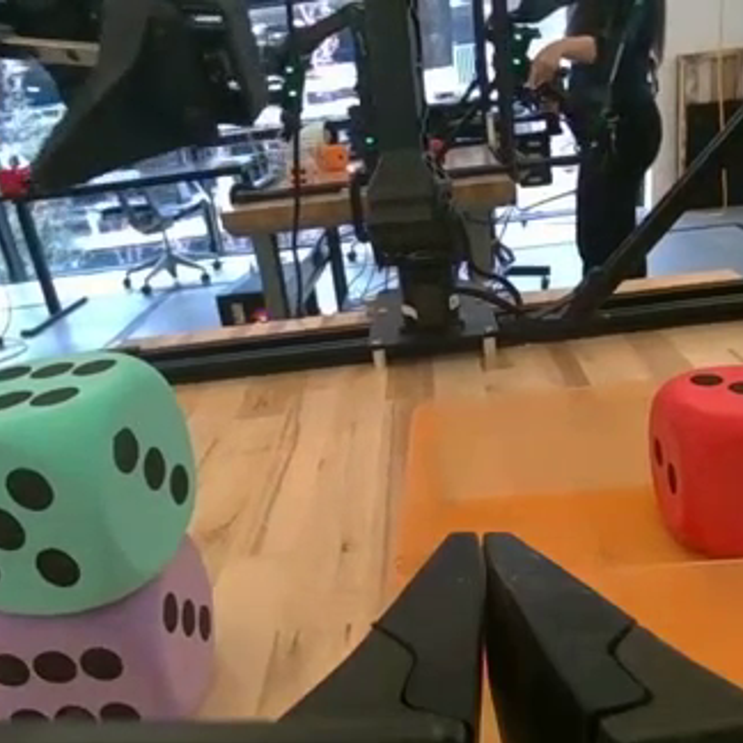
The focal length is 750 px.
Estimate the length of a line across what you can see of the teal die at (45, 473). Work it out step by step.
Actual span ≈ 9.8 cm
Edge pixels: (21, 366), (76, 610)
Apparent span = √((76 − 21)² + (610 − 366)²) = 250 px
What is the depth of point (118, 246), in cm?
439.9
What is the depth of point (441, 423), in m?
0.462
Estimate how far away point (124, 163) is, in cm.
29.7
